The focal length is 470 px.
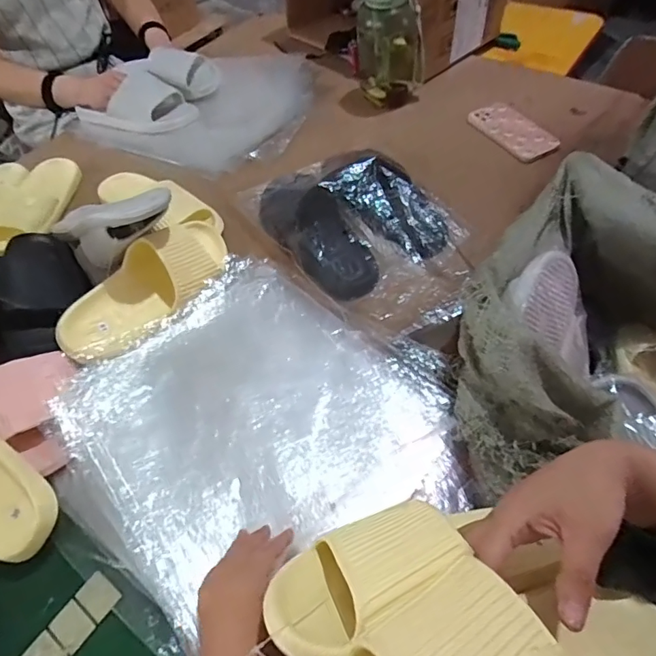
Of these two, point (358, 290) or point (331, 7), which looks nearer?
point (358, 290)

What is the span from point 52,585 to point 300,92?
871 millimetres

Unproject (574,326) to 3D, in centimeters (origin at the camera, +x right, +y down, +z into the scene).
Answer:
(28.3, -0.2, 54.4)

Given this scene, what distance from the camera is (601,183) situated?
632mm

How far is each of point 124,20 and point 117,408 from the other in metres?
1.017

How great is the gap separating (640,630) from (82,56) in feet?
4.332

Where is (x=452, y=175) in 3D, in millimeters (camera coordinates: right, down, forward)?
(243, -298, 924)

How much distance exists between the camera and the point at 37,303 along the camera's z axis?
573 mm

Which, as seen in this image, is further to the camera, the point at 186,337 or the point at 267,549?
the point at 186,337

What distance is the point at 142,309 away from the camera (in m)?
0.620

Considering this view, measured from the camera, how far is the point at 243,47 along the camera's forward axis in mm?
1099

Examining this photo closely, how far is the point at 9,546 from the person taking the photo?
18.17 inches

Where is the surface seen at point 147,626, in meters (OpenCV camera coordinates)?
(-0.166, 0.275, 0.435)

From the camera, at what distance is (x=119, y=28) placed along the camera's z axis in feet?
3.620

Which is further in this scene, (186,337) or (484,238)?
(484,238)

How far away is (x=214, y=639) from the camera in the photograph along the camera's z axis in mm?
352

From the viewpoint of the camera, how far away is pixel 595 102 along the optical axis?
81.6 cm

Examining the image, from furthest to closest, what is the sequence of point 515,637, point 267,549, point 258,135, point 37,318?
point 258,135 → point 37,318 → point 267,549 → point 515,637

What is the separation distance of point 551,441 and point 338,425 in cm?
21.6

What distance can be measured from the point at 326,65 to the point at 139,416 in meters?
0.797

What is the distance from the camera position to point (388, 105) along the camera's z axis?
2.892 ft

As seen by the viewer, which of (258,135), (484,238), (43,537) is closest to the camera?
(43,537)

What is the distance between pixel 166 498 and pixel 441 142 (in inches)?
30.50
